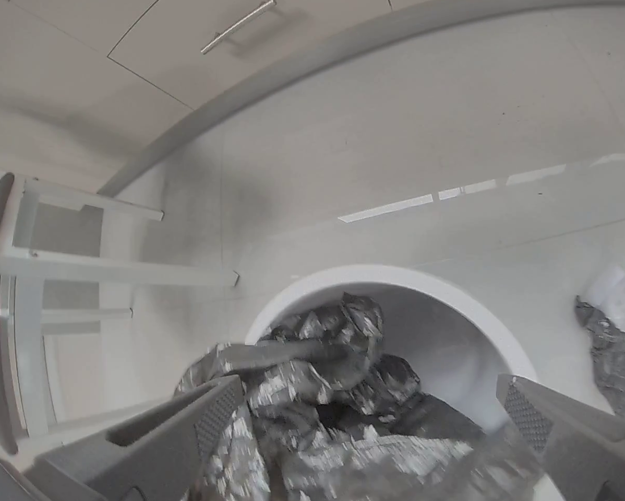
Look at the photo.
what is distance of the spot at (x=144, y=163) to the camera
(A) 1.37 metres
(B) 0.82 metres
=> B
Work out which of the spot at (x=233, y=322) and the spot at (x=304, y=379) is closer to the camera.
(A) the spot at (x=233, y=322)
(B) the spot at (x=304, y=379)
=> B
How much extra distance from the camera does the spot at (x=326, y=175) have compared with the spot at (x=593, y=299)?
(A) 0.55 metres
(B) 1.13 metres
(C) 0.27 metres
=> C
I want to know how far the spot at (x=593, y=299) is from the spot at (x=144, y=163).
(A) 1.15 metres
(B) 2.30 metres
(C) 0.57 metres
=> A
